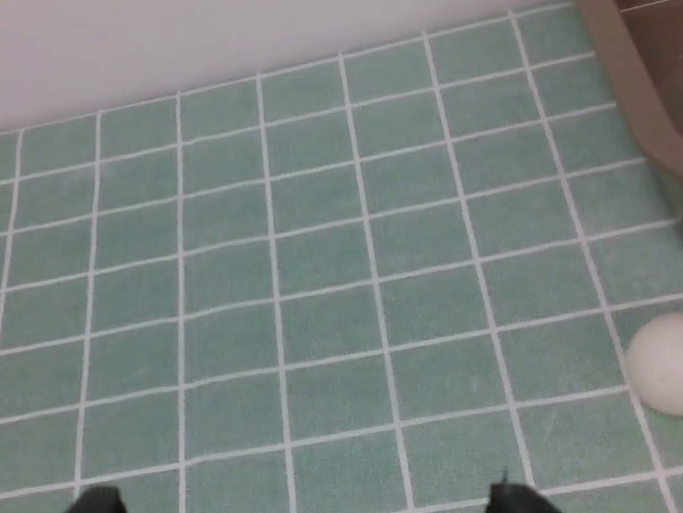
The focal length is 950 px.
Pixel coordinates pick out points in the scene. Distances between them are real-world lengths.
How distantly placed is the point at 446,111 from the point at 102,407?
0.772 feet

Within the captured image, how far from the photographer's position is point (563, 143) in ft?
1.589

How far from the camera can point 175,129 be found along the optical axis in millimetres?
540

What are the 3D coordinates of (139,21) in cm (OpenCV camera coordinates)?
(-11.1, -12.9, 52.7)

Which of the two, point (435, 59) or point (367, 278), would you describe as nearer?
point (367, 278)

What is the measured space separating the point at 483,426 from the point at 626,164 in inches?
6.14

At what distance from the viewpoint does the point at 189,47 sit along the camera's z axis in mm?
546

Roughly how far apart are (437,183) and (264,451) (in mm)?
165

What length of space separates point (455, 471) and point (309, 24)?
278mm

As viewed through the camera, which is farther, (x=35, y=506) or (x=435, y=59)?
(x=435, y=59)

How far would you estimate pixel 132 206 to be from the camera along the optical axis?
508 millimetres

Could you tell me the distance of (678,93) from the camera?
0.490 m

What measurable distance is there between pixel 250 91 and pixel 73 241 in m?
0.134

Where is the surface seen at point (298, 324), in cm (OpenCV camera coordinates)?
(-2.0, 3.2, 44.2)

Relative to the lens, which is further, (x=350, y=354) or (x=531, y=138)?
(x=531, y=138)

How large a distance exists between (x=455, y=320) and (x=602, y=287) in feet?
0.215

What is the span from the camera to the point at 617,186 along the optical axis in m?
0.461

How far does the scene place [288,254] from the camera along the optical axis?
18.51 inches

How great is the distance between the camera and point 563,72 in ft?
1.690

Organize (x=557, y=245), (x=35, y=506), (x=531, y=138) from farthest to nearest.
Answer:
(x=531, y=138), (x=557, y=245), (x=35, y=506)

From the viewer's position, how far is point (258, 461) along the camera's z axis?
0.401m

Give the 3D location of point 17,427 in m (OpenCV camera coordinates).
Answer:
(-0.151, 0.079, 0.432)

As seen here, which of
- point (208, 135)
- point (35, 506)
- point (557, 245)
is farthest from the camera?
point (208, 135)
